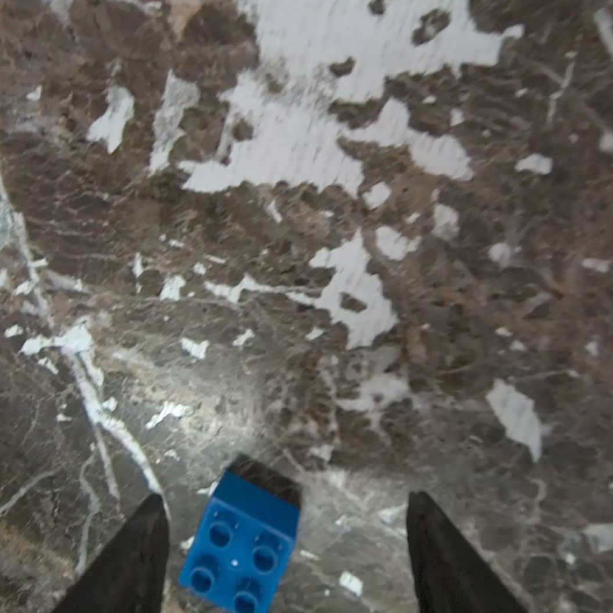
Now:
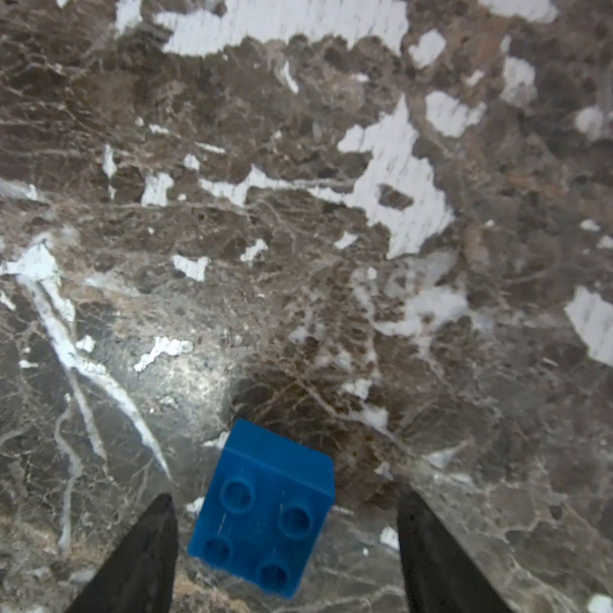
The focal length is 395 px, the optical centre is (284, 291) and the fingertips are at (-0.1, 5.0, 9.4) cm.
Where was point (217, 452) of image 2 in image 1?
[207, 499]
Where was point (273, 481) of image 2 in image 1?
[249, 525]
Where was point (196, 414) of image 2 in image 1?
[193, 466]
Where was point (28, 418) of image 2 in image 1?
[60, 462]
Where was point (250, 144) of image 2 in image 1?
[244, 258]
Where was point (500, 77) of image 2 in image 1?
[431, 218]
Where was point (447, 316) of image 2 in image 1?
[393, 397]
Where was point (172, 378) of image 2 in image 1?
[175, 435]
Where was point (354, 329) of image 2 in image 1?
[320, 404]
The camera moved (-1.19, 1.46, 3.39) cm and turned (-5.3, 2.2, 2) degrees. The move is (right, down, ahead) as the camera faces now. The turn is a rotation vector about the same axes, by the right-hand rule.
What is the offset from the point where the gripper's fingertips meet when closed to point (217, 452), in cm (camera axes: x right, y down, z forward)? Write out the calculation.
In image 1: (207, 499)
Lens distortion: small
Corrected for the turn = (207, 499) rotated by (5.3, -2.2, -2) degrees = (201, 458)
Disparity in x = 201 − 217 = -16 px
Pixels from centre = 201 − 284 = -83 px
Depth = (focal length × move right − pixels from centre × move ahead) / disparity = (395 × (-1.19) − (-83) × 3.39) / (-16) = (-470.05 − (-281.37)) / (-16) = -188.68 / (-16) = 11.8 cm
Right of the camera ≈ -2.0 cm
Down from the camera ≈ 4.5 cm
Offset = (right, down, depth) − fingertips = (-2.0, 4.5, 11.8) − (-0.1, 5.0, 9.4) = (-1.9, -0.5, 2.4) cm
Is that point where the fingertips would close? no
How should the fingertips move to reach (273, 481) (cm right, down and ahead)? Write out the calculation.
In image 1: (249, 525)
Lens distortion: small
Corrected for the turn = (249, 525) rotated by (5.3, -2.2, -2) degrees = (243, 480)
Disparity in x = 243 − 273 = -30 px
Pixels from centre = 243 − 284 = -41 px
Depth = (focal length × move right − pixels from centre × move ahead) / disparity = (395 × (-1.19) − (-41) × 3.39) / (-30) = (-470.05 − (-138.99)) / (-30) = -331.06 / (-30) = 11.0 cm
Right of the camera ≈ -0.3 cm
Down from the camera ≈ 4.9 cm
Offset = (right, down, depth) − fingertips = (-0.3, 4.9, 11.0) − (-0.1, 5.0, 9.4) = (-0.2, -0.1, 1.6) cm
Is that point where the fingertips would close? maybe
